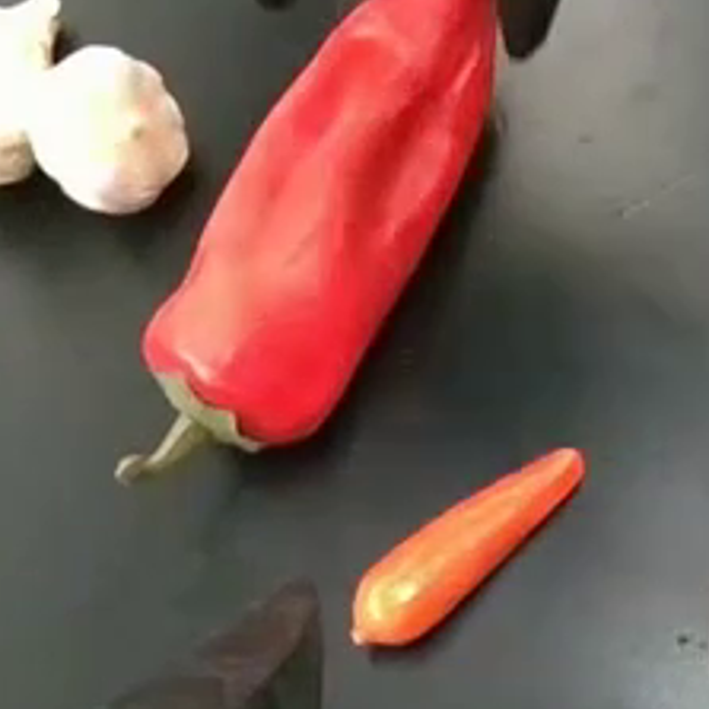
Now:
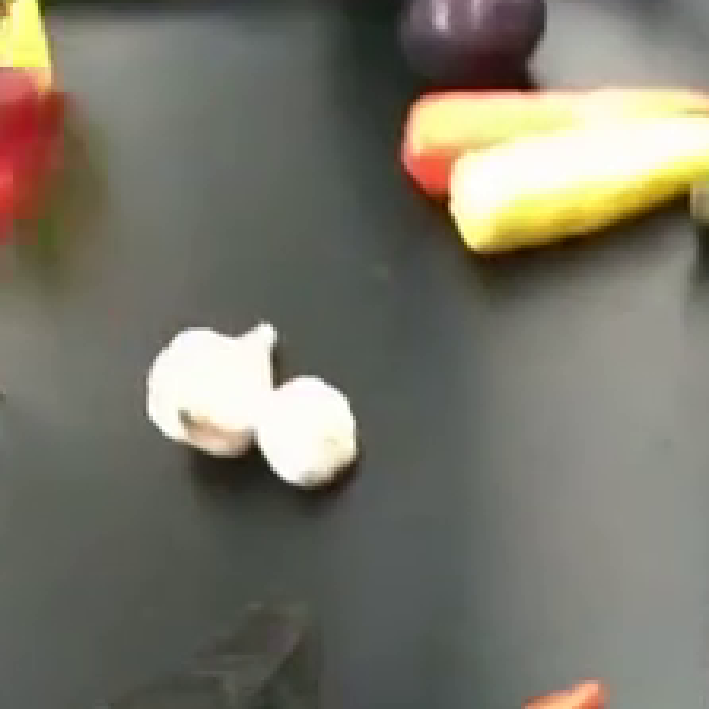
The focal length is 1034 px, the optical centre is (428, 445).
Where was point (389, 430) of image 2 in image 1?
[237, 123]
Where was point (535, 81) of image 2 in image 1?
out of view
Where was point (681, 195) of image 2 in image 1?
out of view
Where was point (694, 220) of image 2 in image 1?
out of view
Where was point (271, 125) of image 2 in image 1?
out of view
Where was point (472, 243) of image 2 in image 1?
out of view
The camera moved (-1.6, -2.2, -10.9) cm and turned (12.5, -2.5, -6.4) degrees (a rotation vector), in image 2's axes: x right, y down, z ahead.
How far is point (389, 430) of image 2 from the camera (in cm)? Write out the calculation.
Match in image 1: (237, 123)
Lens distortion: small
Without the rotation = (237, 123) rotated by (-12.5, 2.5, 6.4) degrees = (314, 343)
Shift in y = 343 − 430 = -87 px
Pixels from centre = 343 − 445 = -102 px
Depth = (focal length × move down − pixels from centre × move ahead) / shift = (1034 × (-2.2) − (-102) × (-10.9)) / (-87) = (-2274.8 − 1111.8) / (-87) = -3386.6 / (-87) = 38.9 cm
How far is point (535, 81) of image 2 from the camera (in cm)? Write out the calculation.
Match in image 1: out of view, so can't triangulate
Depth by eye ≈ 48.8 cm
